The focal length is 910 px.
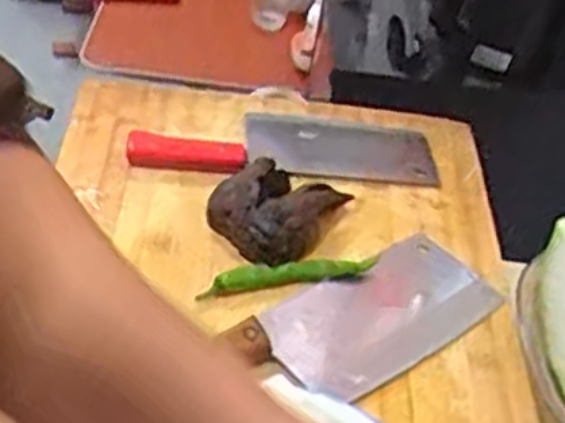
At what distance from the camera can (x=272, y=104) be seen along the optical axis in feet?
2.730

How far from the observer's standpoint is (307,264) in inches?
25.98

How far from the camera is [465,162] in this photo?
2.623ft

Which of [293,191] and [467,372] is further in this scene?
[293,191]

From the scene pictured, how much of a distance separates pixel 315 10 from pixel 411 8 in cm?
31.5

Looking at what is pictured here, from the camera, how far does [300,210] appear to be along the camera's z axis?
27.74 inches

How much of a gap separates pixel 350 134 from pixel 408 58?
408 millimetres

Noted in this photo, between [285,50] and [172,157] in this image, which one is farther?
[285,50]

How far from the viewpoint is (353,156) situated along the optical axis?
790 mm

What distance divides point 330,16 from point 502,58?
428 millimetres

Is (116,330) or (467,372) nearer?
(116,330)

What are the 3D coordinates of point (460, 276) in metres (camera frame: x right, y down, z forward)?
(0.138, 0.051, 0.710)

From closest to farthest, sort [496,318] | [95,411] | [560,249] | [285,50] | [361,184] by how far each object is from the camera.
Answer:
1. [95,411]
2. [560,249]
3. [496,318]
4. [361,184]
5. [285,50]

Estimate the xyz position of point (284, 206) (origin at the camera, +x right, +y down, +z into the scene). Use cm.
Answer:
(0.1, -0.4, 70.3)

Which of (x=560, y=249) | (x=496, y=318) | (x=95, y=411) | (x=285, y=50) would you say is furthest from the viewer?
(x=285, y=50)

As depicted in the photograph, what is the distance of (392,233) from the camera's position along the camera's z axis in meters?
0.721

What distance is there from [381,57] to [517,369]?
0.697m

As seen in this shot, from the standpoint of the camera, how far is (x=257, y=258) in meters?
0.679

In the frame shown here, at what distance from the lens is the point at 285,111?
81.5cm

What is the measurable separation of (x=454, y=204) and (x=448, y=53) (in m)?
0.392

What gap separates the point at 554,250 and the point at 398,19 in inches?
24.84

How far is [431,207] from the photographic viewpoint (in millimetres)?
746

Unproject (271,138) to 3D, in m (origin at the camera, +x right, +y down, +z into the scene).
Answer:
(-0.010, -0.061, 0.765)
